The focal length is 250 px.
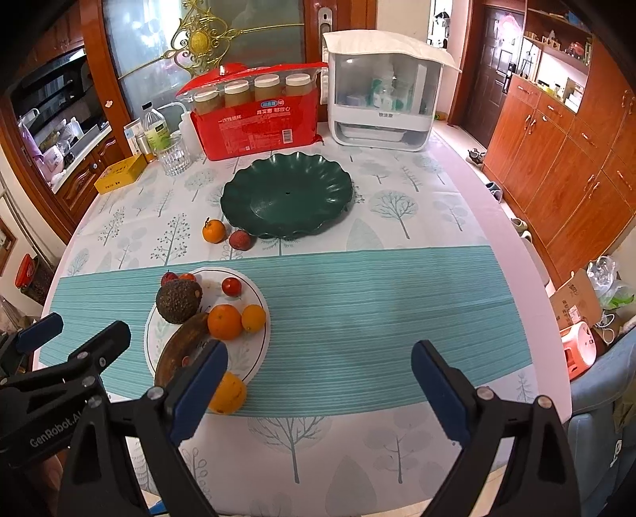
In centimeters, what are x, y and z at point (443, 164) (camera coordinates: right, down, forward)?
(31.8, -28.0, 51.8)

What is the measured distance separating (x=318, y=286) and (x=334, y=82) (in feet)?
1.430

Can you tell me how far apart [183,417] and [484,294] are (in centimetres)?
40.6

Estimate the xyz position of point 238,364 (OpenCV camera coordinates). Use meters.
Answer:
(-0.102, 0.116, 0.281)

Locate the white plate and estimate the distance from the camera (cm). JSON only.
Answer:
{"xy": [251, 350], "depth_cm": 29.1}

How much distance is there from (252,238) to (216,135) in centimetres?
30.0

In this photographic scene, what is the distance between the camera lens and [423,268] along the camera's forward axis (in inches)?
13.85

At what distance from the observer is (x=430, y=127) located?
46.8 centimetres

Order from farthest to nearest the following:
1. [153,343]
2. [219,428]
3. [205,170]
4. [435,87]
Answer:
1. [205,170]
2. [435,87]
3. [153,343]
4. [219,428]

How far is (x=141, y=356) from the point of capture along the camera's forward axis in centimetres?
27.8

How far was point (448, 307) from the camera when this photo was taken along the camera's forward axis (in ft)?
1.037

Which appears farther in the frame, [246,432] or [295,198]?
[295,198]

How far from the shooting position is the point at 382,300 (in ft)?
1.071

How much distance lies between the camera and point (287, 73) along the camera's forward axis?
1.293 feet

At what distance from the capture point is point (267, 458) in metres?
0.217

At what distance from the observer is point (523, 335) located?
28.0cm

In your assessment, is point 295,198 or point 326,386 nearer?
point 326,386

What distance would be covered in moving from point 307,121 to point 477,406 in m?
0.593

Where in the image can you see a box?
[576, 302]
